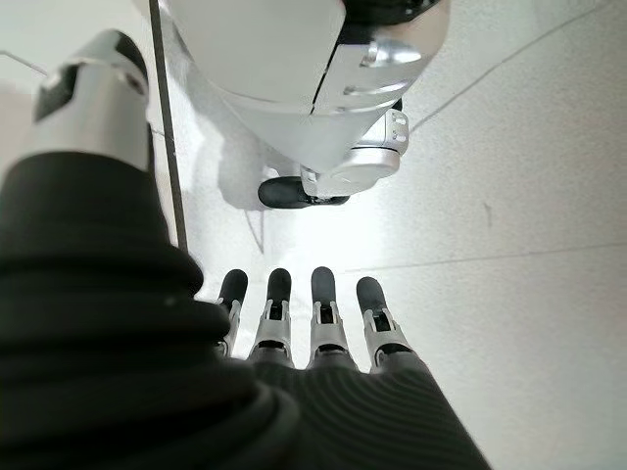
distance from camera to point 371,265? The camera is separated from point 371,265 by 62.6 cm.
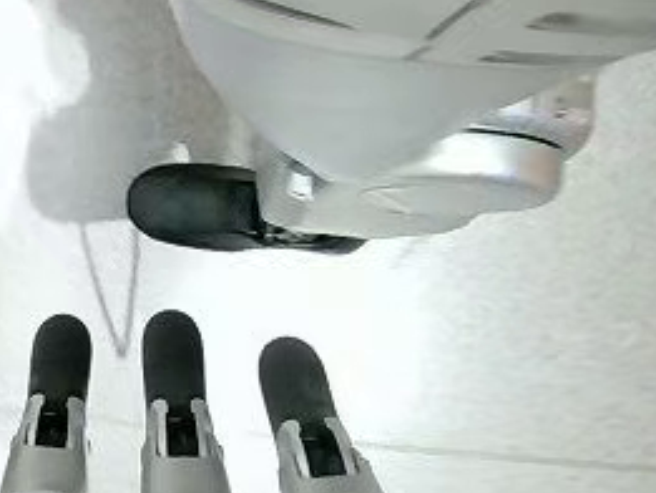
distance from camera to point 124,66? The camera is separated from point 124,66 by 59.7 cm.
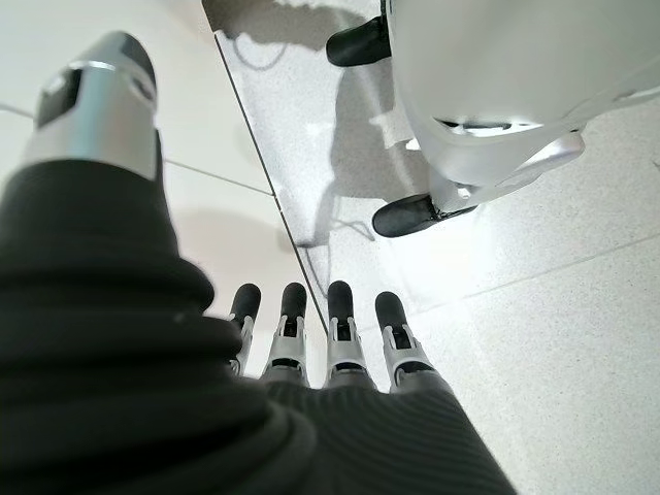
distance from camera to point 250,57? The camera is separated from point 250,57 by 65.3 cm.
